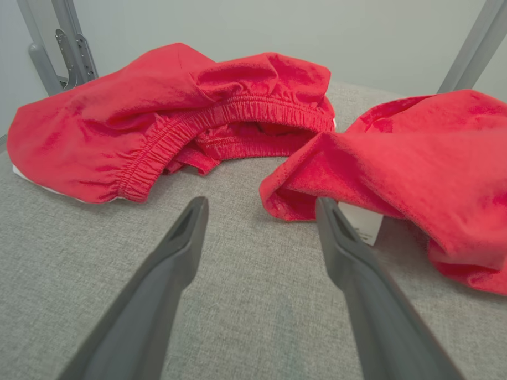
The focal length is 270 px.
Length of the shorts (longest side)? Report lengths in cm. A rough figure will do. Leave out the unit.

25

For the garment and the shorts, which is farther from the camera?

shorts

